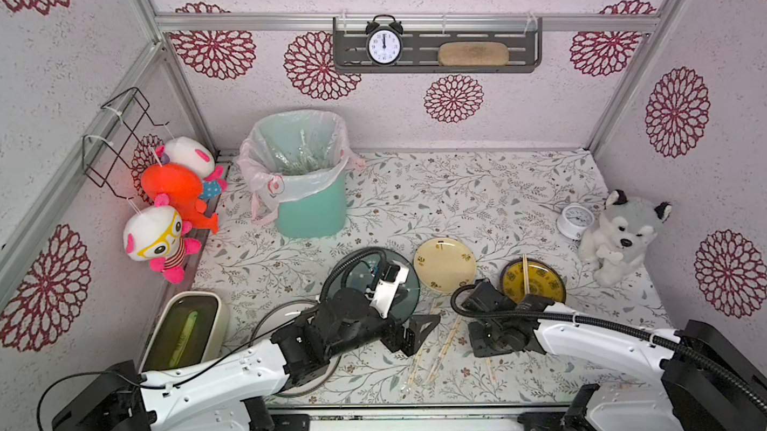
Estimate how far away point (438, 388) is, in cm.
81.2
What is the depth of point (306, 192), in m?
0.845
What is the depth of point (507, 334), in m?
0.632
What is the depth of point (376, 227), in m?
1.065
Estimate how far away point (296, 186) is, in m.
0.831
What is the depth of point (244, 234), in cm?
104.9
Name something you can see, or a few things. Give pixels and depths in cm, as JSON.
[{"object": "white pink plush doll", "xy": [214, 182], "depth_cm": 106.4}, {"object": "green trash bin with bag", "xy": [293, 169], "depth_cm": 101.5}, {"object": "red orange plush toy", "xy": [169, 179], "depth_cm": 90.8}, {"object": "white plush doll yellow glasses", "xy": [156, 235], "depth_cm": 80.5}]
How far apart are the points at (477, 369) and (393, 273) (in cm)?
33.9
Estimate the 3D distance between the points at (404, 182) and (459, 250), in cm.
27.2
